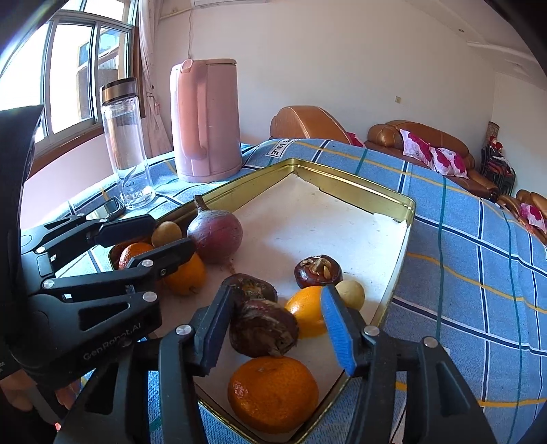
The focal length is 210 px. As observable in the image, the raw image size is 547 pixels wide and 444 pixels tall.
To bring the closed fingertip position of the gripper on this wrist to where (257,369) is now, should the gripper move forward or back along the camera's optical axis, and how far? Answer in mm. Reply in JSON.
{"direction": "back", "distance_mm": 42}

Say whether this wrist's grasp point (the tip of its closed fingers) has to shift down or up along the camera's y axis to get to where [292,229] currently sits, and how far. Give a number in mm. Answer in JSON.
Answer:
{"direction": "up", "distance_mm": 44}

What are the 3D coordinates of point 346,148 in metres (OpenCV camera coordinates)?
(0.130, -0.160, 0.348)

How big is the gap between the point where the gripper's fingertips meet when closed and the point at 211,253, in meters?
0.073

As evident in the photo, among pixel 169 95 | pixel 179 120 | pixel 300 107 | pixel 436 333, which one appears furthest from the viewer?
pixel 169 95

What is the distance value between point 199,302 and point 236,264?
0.171ft

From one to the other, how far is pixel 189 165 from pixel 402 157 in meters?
2.084

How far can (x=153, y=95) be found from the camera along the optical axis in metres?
1.595

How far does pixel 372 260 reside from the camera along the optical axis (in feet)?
0.666

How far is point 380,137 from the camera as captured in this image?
6.565ft

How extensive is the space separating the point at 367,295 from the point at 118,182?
381 millimetres

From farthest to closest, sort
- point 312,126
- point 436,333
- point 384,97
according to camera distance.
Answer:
point 384,97
point 312,126
point 436,333

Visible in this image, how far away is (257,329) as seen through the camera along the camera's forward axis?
103mm

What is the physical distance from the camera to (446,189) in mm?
253

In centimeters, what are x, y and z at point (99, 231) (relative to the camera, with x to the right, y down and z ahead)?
(-12.7, -0.3, 11.2)

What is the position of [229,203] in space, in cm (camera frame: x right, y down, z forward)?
(-5.6, -3.8, 24.6)

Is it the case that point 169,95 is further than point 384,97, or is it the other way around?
point 384,97

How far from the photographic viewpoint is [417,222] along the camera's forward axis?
0.252 m

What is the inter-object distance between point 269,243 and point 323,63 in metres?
2.493

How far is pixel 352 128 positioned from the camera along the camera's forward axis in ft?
7.222

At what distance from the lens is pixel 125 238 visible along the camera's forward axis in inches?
5.08

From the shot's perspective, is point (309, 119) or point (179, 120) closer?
point (179, 120)

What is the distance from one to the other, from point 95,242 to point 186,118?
21.3 cm

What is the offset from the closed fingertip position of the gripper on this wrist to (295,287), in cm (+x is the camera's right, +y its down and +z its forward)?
(1.6, 0.9, 4.7)

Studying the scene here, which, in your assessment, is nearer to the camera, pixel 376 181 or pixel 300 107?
pixel 376 181

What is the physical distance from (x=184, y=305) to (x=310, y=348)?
0.105 meters

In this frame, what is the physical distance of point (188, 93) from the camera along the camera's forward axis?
21.8 centimetres
